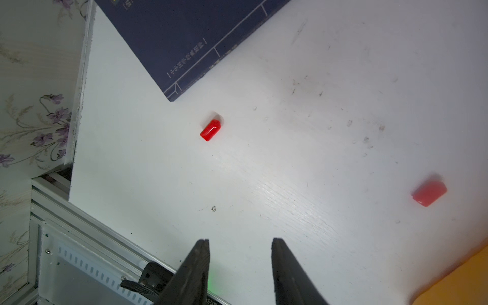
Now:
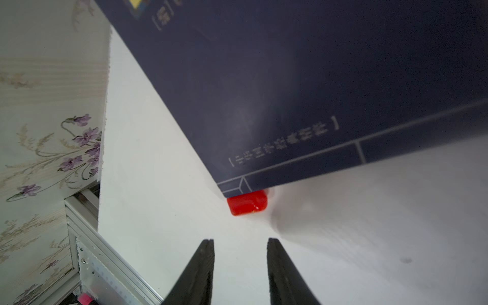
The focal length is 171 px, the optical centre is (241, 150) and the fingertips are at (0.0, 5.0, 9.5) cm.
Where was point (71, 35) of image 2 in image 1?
[56, 30]
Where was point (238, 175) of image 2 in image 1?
[173, 82]
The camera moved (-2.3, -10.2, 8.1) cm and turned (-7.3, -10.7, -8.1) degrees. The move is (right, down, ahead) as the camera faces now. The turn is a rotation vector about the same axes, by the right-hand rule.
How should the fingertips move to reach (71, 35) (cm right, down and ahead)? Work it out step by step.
Same point in image 1: (56, 30)
Lens distortion: small
With the camera's turn undone = (56, 30) rotated by (7.3, 10.7, 8.1) degrees = (118, -5)
Shift in x = 118 - 71 = 47 px
Pixels from centre = 118 - 241 = -123 px
Depth = (focal length · move right - pixels from centre · move ahead) / shift = (171 · (-2.3) - (-123) · 8.1) / 47 = (-393.3 - (-996.3)) / 47 = 603 / 47 = 12.8 cm
Right of the camera ≈ -12.8 cm
Down from the camera ≈ -8.1 cm
Offset = (right, down, depth) - fingertips = (-12.8, -8.1, 12.8) - (0.0, 5.0, 9.5) = (-12.8, -13.1, 3.3) cm
Between the fingers? no
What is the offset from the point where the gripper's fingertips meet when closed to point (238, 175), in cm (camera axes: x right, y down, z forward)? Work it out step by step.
Same point in image 1: (173, 82)
Lens distortion: small, but non-square pixels can throw off triangulation
Estimated depth ≈ 8.6 cm
Right of the camera = (x - centre x) · depth / focal length = (238 - 241) · 8.6 / 171 = -0.2 cm
Down from the camera = (y - centre y) · depth / focal length = (175 - 150) · 8.6 / 171 = 1.3 cm
Offset = (right, down, depth) - fingertips = (-0.2, 1.3, 8.6) - (0.0, 5.0, 9.5) = (-0.2, -3.7, -0.9) cm
Between the fingers? no
